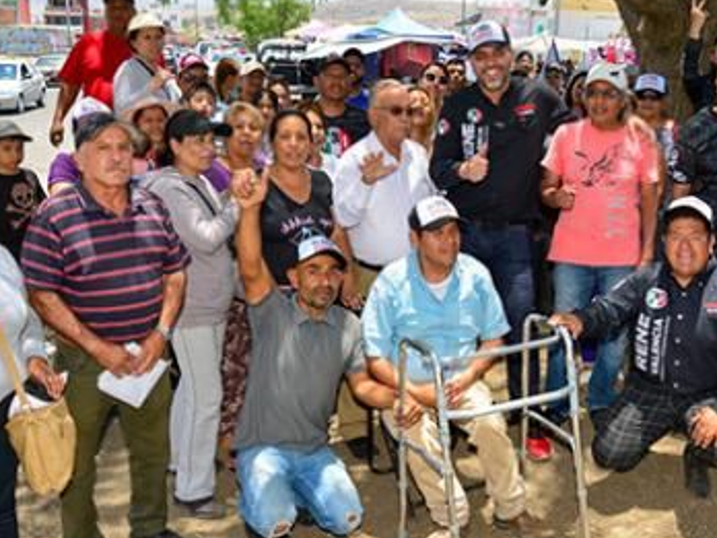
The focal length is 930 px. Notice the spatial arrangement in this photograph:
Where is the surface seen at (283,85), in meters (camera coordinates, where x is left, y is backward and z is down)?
(0.65, -8.31, -1.60)

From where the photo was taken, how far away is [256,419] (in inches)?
185

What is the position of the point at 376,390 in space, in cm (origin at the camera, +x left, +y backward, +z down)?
(-9, -449, 59)

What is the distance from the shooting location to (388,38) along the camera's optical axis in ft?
96.4

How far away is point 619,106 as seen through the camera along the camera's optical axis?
5015 millimetres

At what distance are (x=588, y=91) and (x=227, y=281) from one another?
2.19 metres

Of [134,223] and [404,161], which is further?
[404,161]

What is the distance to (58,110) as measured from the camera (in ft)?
23.4

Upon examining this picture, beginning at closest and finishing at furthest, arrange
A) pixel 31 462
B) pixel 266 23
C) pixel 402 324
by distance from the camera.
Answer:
pixel 31 462 → pixel 402 324 → pixel 266 23

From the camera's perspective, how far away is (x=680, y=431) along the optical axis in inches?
193

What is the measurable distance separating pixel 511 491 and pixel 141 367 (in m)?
1.79

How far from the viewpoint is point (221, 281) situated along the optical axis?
4603 mm

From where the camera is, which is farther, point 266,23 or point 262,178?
point 266,23

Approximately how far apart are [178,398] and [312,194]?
1254 millimetres

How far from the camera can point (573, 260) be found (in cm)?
522

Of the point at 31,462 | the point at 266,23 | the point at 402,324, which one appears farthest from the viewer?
the point at 266,23

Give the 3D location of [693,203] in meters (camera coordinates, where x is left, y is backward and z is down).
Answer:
(-1.65, -4.49, -0.33)

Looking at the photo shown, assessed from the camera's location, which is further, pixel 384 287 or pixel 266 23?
pixel 266 23

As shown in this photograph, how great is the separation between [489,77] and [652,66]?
2774 mm

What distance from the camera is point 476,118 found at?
5102 mm

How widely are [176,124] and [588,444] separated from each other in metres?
2.97

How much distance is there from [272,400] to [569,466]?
1761 mm

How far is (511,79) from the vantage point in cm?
517
